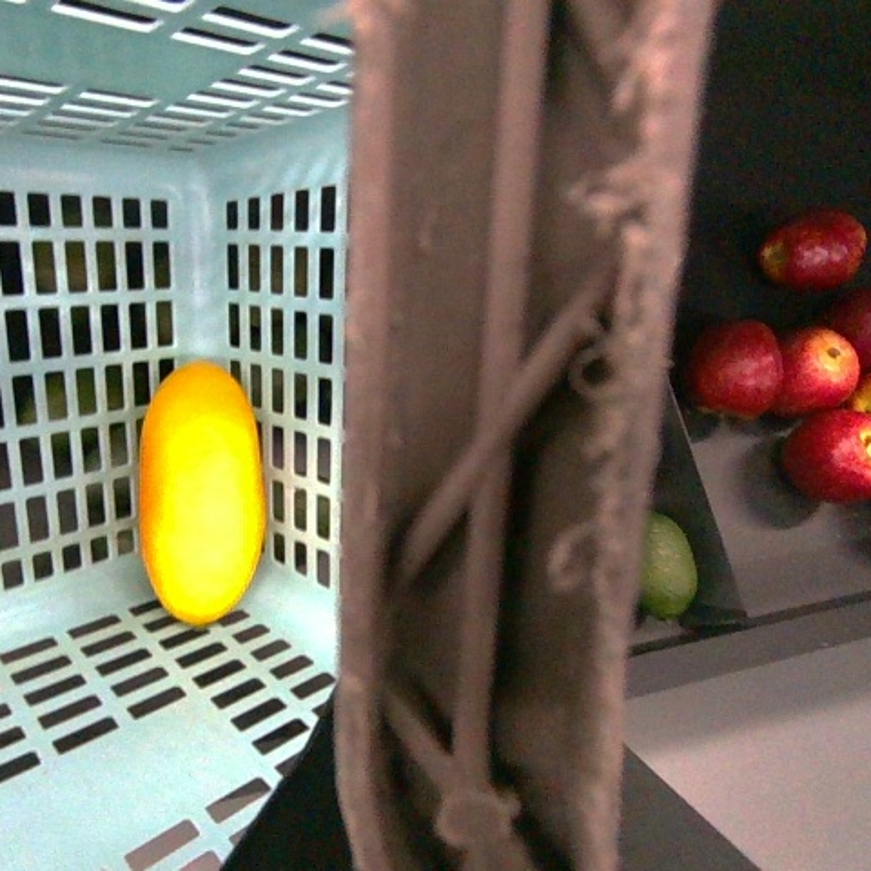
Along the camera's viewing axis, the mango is 29cm out.
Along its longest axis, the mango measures 11cm.
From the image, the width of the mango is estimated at 5cm.
